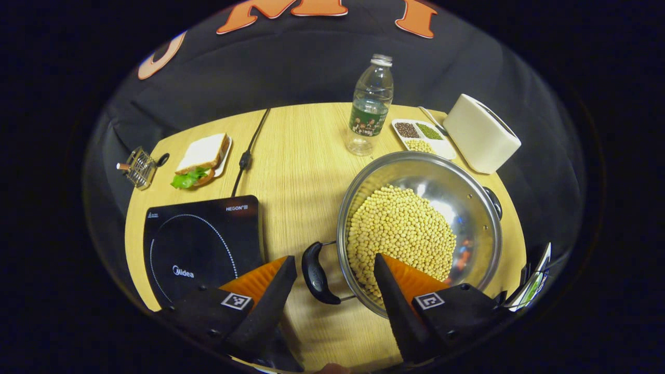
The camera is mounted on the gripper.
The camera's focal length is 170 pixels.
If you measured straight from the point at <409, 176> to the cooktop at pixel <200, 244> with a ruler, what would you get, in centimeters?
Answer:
33 cm
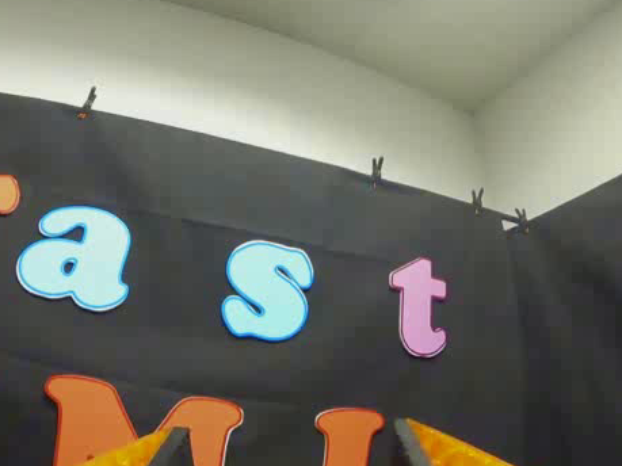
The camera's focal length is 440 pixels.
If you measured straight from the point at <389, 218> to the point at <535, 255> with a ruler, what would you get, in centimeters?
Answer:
34 cm
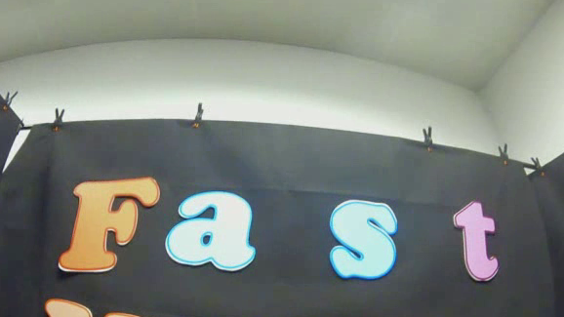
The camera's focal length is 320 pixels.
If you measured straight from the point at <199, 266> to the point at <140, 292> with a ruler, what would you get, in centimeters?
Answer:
16 cm
